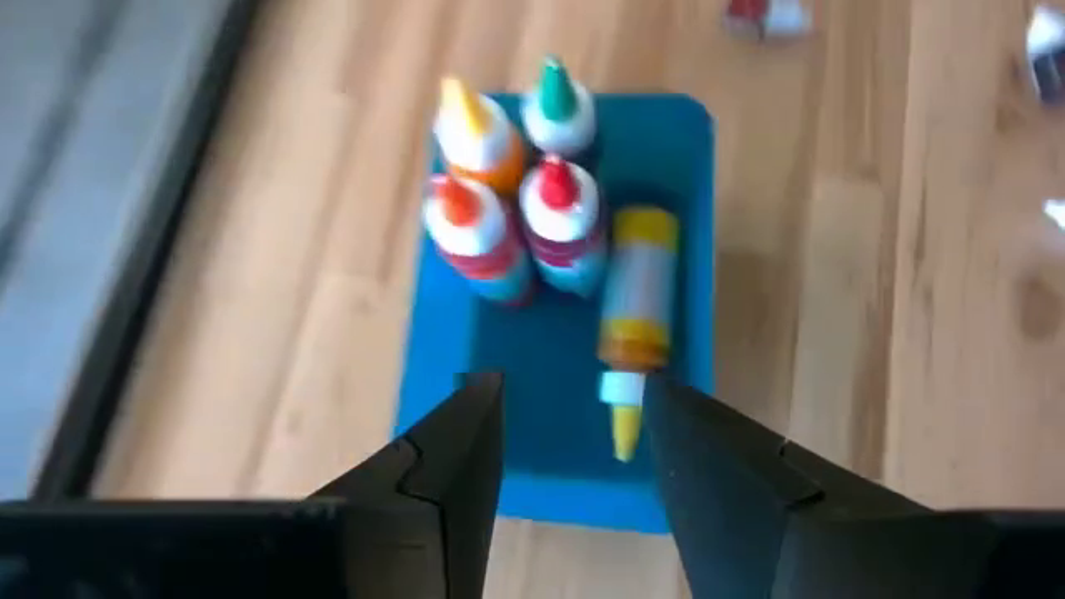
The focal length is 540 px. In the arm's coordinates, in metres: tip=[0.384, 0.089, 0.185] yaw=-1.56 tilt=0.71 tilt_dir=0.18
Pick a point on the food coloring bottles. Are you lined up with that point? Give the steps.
Food coloring bottles: at (525, 200)
Going straight down, the gripper lands at: (608, 457)
Gap right in the image ~ -0.025 m
Gap up in the image ~ 0.090 m
Image right, in the arm's axes = (cos(yaw), sin(yaw)) = (cos(-1.56), sin(-1.56)) = (0.011, -1.000)
Image up, in the arm's axes = (-sin(yaw), cos(yaw)) = (1.000, 0.011)
Move = gap right * image right + gap up * image up = -0.025 * (0.011, -1.000) + 0.090 * (1.000, 0.011) = (0.090, 0.026) m
Target = tip + move = (0.384, 0.089) + (0.090, 0.026) = (0.474, 0.115) m
Length of the move = sqrt(0.090**2 + 0.026**2) = 0.094 m
Lined up (within 0.02 m)? 0.094 >= 0.02, so no
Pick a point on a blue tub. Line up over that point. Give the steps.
Blue tub: at (533, 398)
Going straight down, the gripper lands at: (608, 457)
Gap right in the image ~ -0.037 m
Gap up in the image ~ 0.029 m
Image right, in the arm's axes = (cos(yaw), sin(yaw)) = (cos(-1.56), sin(-1.56)) = (0.011, -1.000)
Image up, in the arm's axes = (-sin(yaw), cos(yaw)) = (1.000, 0.011)
Move = gap right * image right + gap up * image up = -0.037 * (0.011, -1.000) + 0.029 * (1.000, 0.011) = (0.029, 0.037) m
Target = tip + move = (0.384, 0.089) + (0.029, 0.037) = (0.413, 0.126) m
Length of the move = sqrt(0.029**2 + 0.037**2) = 0.047 m
Lined up to begin with (within 0.02 m)? 0.047 >= 0.02, so no
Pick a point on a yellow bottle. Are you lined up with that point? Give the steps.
Yellow bottle: at (634, 325)
Going straight down, the gripper lands at: (608, 457)
Gap right in the image ~ 0.016 m
Gap up in the image ~ 0.055 m
Image right, in the arm's axes = (cos(yaw), sin(yaw)) = (cos(-1.56), sin(-1.56)) = (0.011, -1.000)
Image up, in the arm's axes = (-sin(yaw), cos(yaw)) = (1.000, 0.011)
Move = gap right * image right + gap up * image up = 0.016 * (0.011, -1.000) + 0.055 * (1.000, 0.011) = (0.055, -0.015) m
Target = tip + move = (0.384, 0.089) + (0.055, -0.015) = (0.439, 0.074) m
Length of the move = sqrt(0.055**2 + (-0.015)**2) = 0.057 m
Lined up (within 0.02 m)? 0.057 >= 0.02, so no
